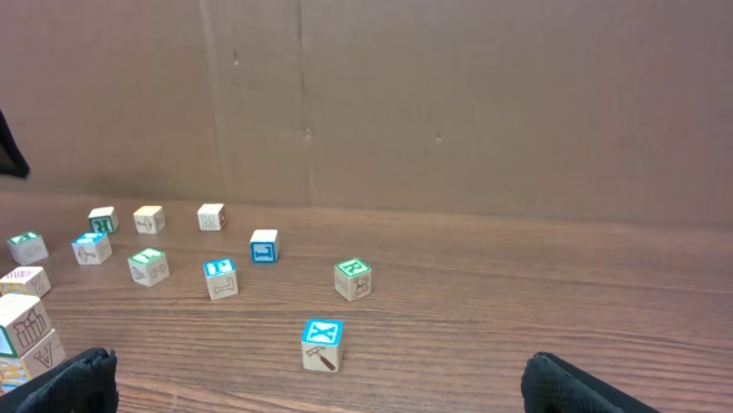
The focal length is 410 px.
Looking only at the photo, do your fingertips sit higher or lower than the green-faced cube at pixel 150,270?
The fingertips are lower in the photo.
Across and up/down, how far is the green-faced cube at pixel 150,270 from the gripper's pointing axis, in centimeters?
Go 20 centimeters to the left and 16 centimeters down.
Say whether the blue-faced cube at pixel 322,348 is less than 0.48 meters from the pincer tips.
yes
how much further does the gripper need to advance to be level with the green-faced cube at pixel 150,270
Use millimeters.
The green-faced cube at pixel 150,270 is 314 millimeters ahead.
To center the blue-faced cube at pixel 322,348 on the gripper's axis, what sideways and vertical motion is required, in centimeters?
To line the gripper up with the blue-faced cube at pixel 322,348 in its own frame, it should move 1 centimeter to the left and 15 centimeters down.
